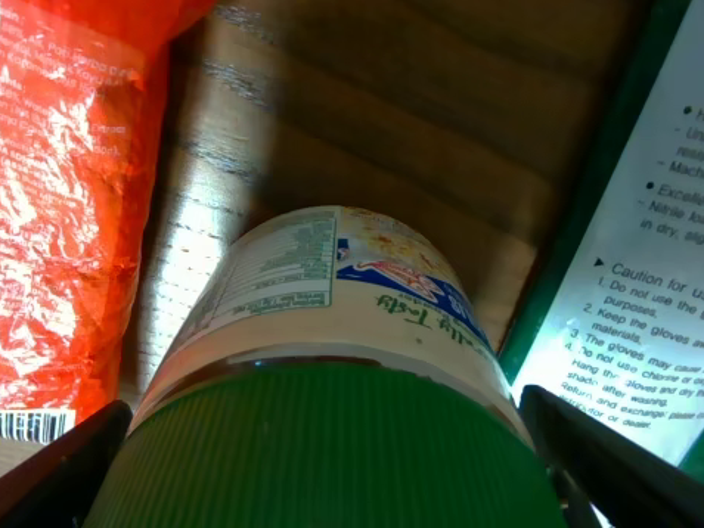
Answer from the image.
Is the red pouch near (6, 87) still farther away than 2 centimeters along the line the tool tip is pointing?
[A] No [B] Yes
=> [A] No
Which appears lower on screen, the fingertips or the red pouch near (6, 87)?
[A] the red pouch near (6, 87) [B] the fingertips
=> [B] the fingertips
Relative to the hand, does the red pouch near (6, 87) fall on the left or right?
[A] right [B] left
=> [B] left
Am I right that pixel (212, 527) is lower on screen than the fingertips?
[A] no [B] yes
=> [B] yes
